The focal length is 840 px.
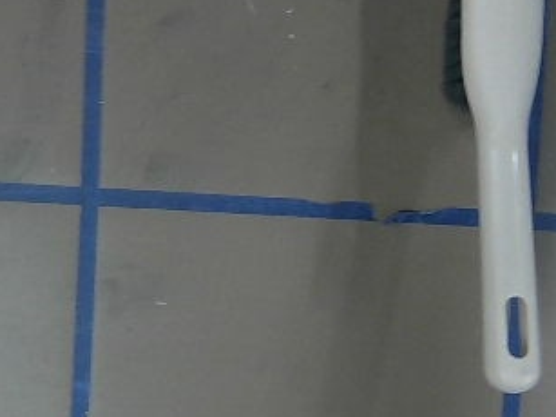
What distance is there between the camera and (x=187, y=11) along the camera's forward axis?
1.457 ft

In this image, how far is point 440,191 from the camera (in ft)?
1.513

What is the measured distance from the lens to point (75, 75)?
1.451 ft

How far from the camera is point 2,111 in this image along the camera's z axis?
1.446 feet

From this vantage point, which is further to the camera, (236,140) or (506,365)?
(236,140)

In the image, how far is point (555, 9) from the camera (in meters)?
0.458

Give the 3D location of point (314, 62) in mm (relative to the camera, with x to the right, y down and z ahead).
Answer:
(19, -78, 451)

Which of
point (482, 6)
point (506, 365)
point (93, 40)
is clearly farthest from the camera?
point (93, 40)

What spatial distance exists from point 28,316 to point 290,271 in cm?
14.4

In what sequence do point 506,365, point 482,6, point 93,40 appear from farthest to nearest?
point 93,40, point 482,6, point 506,365

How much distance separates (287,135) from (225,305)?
9.8 centimetres

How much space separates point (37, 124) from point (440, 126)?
21.6cm

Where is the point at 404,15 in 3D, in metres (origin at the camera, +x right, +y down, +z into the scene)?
(0.068, -0.103, 0.452)

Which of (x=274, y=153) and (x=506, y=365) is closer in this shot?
(x=506, y=365)

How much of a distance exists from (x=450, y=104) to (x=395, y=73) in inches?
1.34

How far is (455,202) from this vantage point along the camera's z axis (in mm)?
462

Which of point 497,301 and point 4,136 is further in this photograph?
point 4,136

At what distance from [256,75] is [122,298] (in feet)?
0.459

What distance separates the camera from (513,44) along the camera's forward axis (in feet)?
1.322

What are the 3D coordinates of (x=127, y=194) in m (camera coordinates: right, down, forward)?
(-0.081, -0.007, 0.449)

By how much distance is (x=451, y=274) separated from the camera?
18.31 inches

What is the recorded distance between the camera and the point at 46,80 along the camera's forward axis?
0.441 metres

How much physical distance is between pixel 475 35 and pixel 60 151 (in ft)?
0.721
